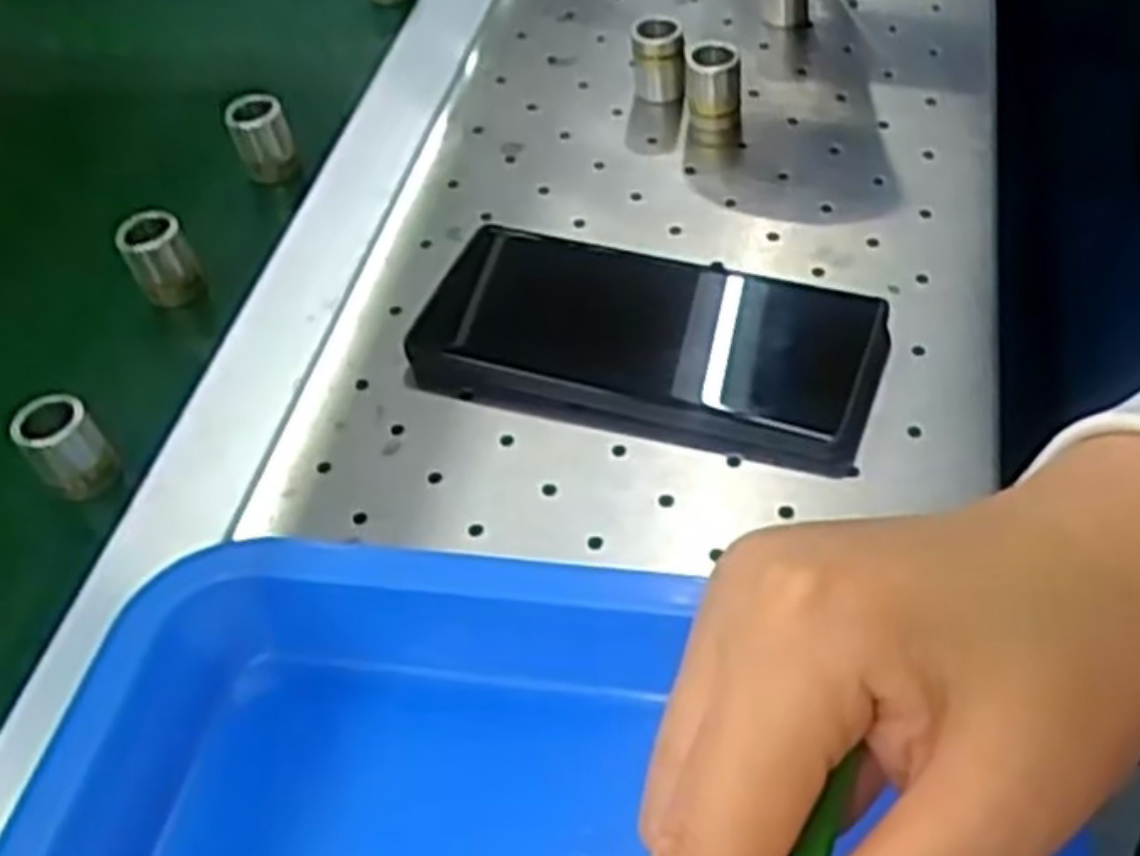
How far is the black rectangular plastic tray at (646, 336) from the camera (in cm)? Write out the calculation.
Opposite edges: (426, 305), (877, 394)
Real size ~ 16.5 cm
Size in the image = sqrt((877 - 426)**2 + (394 - 305)**2) = 460 px
Focal length ~ 1170 px
Depth = focal length * real size / size in the image = 1170 * 16.5 / 460 = 42.0 cm
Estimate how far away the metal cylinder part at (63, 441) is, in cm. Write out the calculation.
Opposite edges: (31, 400), (98, 496)
Real size ~ 4.0 cm
Size in the image = sqrt((98 - 31)**2 + (496 - 400)**2) = 117 px
Depth = focal length * real size / size in the image = 1170 * 4.0 / 117 = 40.0 cm
